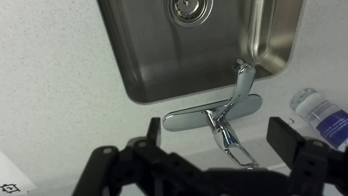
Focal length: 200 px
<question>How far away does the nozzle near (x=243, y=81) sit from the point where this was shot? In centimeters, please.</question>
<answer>28</answer>
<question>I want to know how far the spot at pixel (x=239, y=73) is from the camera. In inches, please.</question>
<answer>11</answer>
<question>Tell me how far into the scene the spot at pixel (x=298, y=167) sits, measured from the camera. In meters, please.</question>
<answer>0.09</answer>
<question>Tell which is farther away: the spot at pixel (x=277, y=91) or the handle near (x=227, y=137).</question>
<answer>spot at pixel (x=277, y=91)</answer>
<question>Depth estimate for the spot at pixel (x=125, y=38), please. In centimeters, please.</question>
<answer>50</answer>
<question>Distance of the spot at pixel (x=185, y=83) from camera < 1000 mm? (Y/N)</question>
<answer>Y.</answer>
